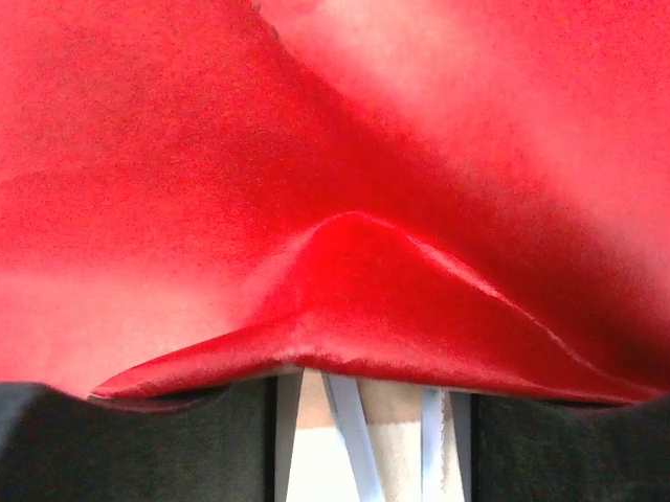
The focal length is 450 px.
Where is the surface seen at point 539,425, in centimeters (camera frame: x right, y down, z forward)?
(2.8, 2.4, 5.8)

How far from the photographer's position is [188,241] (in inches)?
5.21

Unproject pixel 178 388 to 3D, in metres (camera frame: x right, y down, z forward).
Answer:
(-0.025, 0.023, 0.076)

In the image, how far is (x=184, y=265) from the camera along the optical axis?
134mm

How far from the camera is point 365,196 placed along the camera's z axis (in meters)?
0.123

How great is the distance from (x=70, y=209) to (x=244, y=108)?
0.191ft

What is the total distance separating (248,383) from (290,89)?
76 mm

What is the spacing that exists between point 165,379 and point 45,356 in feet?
0.286

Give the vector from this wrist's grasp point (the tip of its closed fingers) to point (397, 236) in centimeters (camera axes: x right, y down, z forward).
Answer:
(0.3, -2.2, -3.0)

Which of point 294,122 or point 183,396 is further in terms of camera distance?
point 294,122

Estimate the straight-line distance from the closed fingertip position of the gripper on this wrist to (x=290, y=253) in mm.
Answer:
38

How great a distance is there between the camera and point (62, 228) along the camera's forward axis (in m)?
0.136

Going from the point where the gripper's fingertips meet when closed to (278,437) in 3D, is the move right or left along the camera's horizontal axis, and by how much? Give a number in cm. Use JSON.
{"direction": "left", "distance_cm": 2.7}

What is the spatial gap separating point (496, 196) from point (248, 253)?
0.069 meters

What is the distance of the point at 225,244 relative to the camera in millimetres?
131

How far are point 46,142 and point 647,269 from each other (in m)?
0.159

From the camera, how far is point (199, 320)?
0.134 m

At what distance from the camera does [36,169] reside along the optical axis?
0.133 meters

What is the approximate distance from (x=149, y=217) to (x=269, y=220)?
0.034 m

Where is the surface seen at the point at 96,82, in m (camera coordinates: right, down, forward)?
(-0.062, -0.044, 0.124)

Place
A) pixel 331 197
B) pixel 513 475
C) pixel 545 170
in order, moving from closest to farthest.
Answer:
pixel 513 475
pixel 545 170
pixel 331 197

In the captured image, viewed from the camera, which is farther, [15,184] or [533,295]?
[15,184]

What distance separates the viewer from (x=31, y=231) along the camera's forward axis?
13.8 centimetres

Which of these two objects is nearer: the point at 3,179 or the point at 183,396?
the point at 183,396

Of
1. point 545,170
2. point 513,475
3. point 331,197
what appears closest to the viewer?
point 513,475

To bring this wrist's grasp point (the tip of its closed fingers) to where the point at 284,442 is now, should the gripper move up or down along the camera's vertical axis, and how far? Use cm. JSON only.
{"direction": "down", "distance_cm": 2.9}

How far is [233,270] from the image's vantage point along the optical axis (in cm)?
13.0
